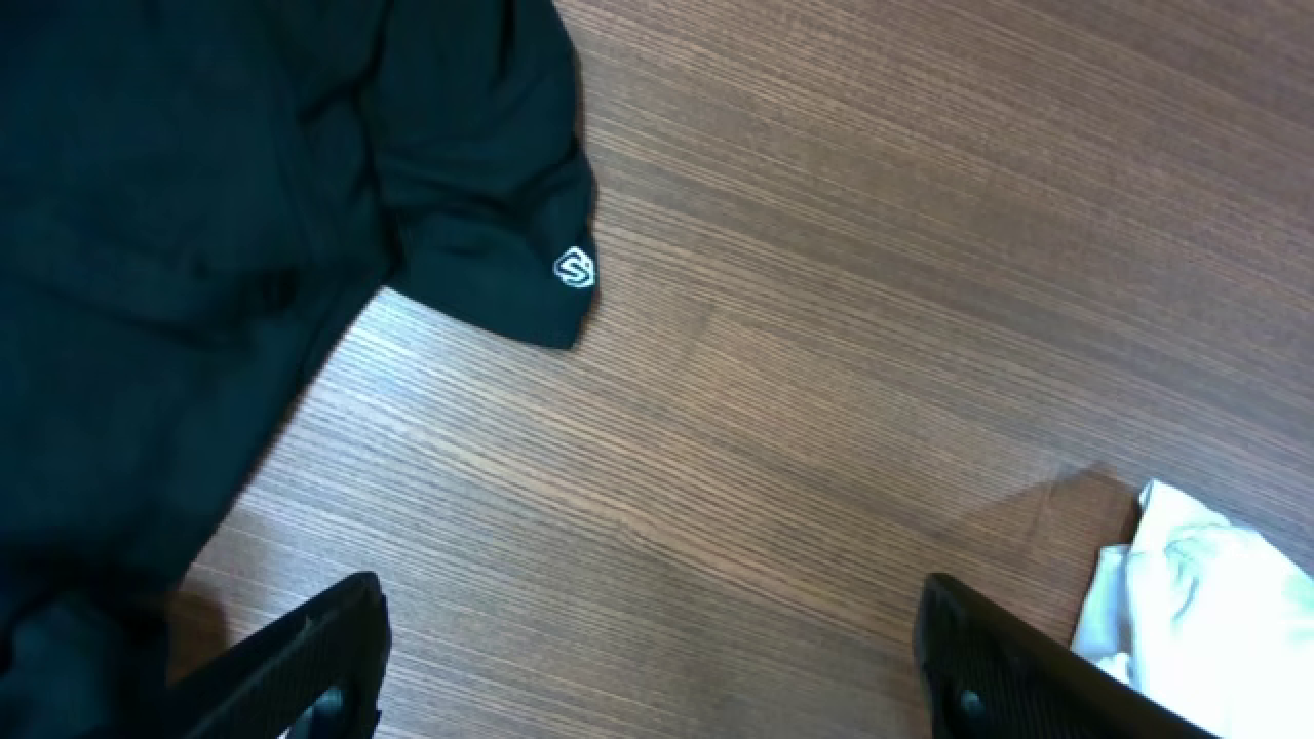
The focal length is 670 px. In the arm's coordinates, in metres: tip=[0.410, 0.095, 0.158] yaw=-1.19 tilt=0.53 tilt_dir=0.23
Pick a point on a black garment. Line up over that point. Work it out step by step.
Black garment: at (276, 152)
Where the gripper would land: (618, 486)
Offset right in the image ≈ -0.121 m
Offset up in the image ≈ 0.118 m
Image right, in the arm's axes = (cos(yaw), sin(yaw)) = (cos(-1.19), sin(-1.19)) = (0.372, -0.928)
Image up, in the arm's axes = (-sin(yaw), cos(yaw)) = (0.928, 0.372)
Move = offset right * image right + offset up * image up = -0.121 * (0.372, -0.928) + 0.118 * (0.928, 0.372) = (0.064, 0.156) m
New position = tip + move = (0.410, 0.095) + (0.064, 0.156) = (0.474, 0.251) m
Length of the move = sqrt(0.064^2 + 0.156^2) = 0.169 m
Lined up already (within 0.02 m)? 0.169 >= 0.02, so no
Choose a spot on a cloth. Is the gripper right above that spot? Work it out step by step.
Cloth: at (1197, 612)
Where the gripper would land: (618, 486)
Offset right in the image ≈ 0.244 m
Offset up in the image ≈ -0.053 m
Image right, in the arm's axes = (cos(yaw), sin(yaw)) = (cos(-1.19), sin(-1.19)) = (0.372, -0.928)
Image up, in the arm's axes = (-sin(yaw), cos(yaw)) = (0.928, 0.372)
Move = offset right * image right + offset up * image up = 0.244 * (0.372, -0.928) + (-0.053) * (0.928, 0.372) = (0.042, -0.246) m
New position = tip + move = (0.410, 0.095) + (0.042, -0.246) = (0.452, -0.151) m
Length of the move = sqrt(0.042^2 + (-0.246)^2) = 0.250 m
Lined up (within 0.02 m)? 0.250 >= 0.02, so no
